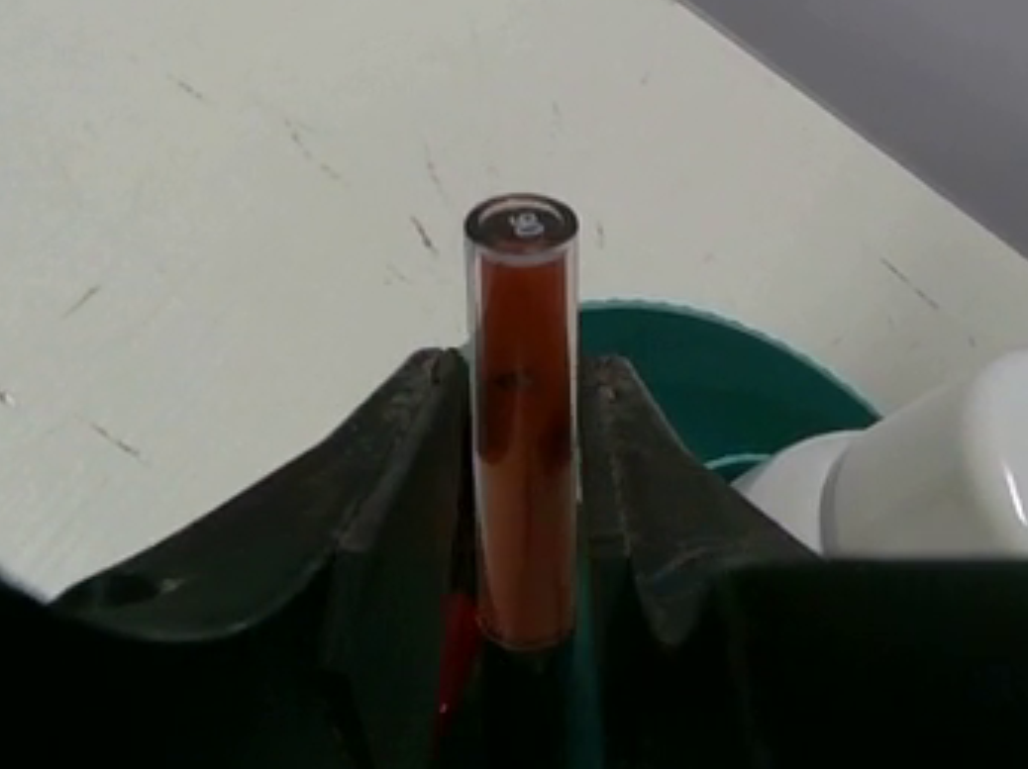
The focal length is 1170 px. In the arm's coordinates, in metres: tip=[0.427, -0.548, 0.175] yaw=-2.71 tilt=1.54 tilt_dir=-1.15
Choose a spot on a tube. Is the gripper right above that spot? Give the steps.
Tube: pixel (518, 236)
Going straight down, the gripper lands at: (254, 698)
Offset right in the picture ≈ -0.012 m (measured parallel to the ground, though from here the point appears right of the landing spot)
Offset up in the picture ≈ 0.001 m
Picture right, in the arm's axes = (cos(yaw), sin(yaw)) = (cos(-2.71), sin(-2.71)) = (-0.908, -0.418)
Picture up, in the arm's axes = (-sin(yaw), cos(yaw)) = (0.418, -0.908)
Move = offset right * picture right + offset up * picture up = -0.012 * (-0.908, -0.418) + 0.001 * (0.418, -0.908) = (0.011, 0.004) m
Goal = tip + move = (0.427, -0.548) + (0.011, 0.004) = (0.438, -0.544) m
Distance to move = sqrt(0.011^2 + 0.004^2) = 0.012 m
Lined up (within 0.02 m)? 0.012 < 0.02, so yes
